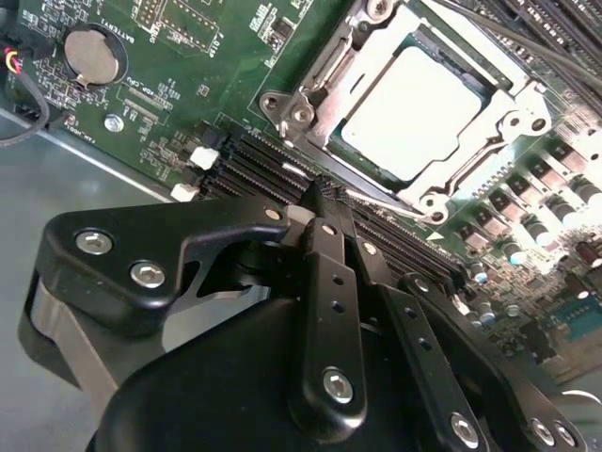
- What is the distance between the camera and the green board seen at x=187, y=56?
- 144 millimeters
- Say how far the point at x=319, y=334 is from the green board seen at x=187, y=56.
- 122 millimeters
- Distance of the point at x=587, y=103 from the lens?
- 144 millimeters
- Find which of the cpu cover seen at x=514, y=128 and the point at x=319, y=334 lies farther from the camera.
- the cpu cover seen at x=514, y=128
- The point at x=587, y=103 to the cpu cover seen at x=514, y=128, how far?
- 30 millimeters
